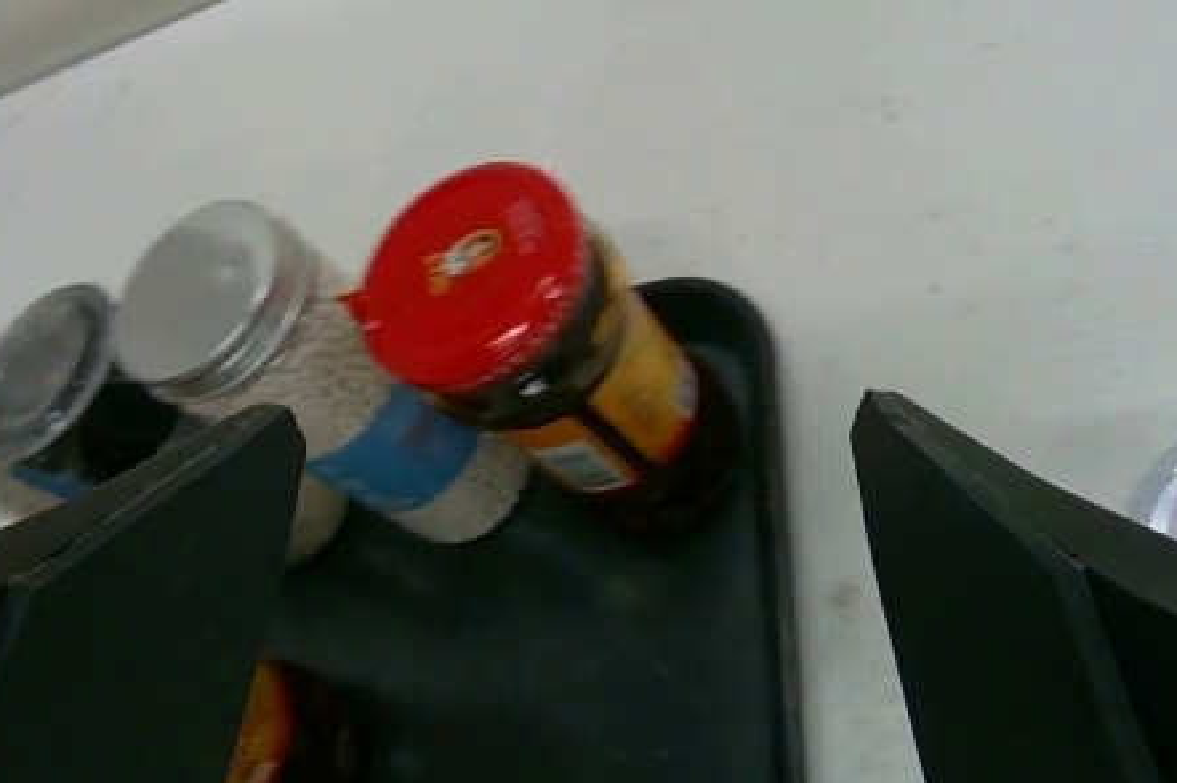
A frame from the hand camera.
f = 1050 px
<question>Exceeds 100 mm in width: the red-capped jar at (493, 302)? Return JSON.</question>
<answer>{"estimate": false}</answer>
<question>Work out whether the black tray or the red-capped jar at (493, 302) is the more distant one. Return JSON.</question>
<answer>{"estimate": "black tray"}</answer>
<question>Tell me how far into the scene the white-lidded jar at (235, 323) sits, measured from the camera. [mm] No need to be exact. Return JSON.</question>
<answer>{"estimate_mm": 273}</answer>
